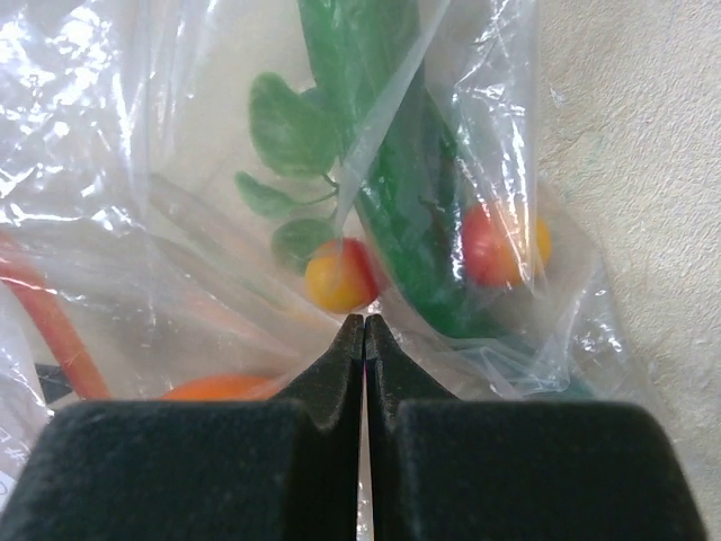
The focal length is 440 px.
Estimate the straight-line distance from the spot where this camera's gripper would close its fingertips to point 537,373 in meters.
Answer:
0.057

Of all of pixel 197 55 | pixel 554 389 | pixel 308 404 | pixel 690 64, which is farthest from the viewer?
pixel 197 55

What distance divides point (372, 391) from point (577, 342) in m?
0.076

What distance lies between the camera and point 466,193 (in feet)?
0.410

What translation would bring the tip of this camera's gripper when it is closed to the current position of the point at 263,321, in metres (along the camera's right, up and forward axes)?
(-0.042, -0.003, 0.031)

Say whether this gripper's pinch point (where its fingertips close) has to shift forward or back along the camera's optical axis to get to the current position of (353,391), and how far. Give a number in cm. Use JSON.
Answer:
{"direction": "back", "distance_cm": 6.3}

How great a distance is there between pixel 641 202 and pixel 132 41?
0.188 m

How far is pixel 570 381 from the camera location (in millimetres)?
133

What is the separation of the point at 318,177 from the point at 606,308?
0.097 m

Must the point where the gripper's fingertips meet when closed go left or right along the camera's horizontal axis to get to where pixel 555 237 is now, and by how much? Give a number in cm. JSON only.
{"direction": "right", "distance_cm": 5.6}

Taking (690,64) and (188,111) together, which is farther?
(188,111)

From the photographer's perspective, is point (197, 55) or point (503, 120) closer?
point (503, 120)

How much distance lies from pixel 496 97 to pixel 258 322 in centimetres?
12.2

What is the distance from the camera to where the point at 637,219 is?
120mm

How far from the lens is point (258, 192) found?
0.164 m

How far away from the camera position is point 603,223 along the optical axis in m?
0.124

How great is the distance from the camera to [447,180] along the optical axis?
12.5 centimetres

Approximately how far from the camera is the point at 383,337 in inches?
4.67

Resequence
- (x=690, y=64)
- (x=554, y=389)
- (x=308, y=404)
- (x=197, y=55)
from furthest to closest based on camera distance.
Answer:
(x=197, y=55) → (x=554, y=389) → (x=690, y=64) → (x=308, y=404)

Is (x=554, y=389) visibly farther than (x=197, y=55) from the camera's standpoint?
No

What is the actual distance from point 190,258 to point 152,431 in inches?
6.77

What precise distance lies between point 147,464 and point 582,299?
0.406 ft

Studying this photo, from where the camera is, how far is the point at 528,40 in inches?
4.85

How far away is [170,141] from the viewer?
0.178 metres

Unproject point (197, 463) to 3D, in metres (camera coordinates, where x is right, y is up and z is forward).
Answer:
(-0.012, -0.013, 0.031)

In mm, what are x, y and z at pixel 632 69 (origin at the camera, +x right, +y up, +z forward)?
(69, 54, 114)

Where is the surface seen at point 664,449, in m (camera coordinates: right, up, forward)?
(0.022, -0.013, 0.032)
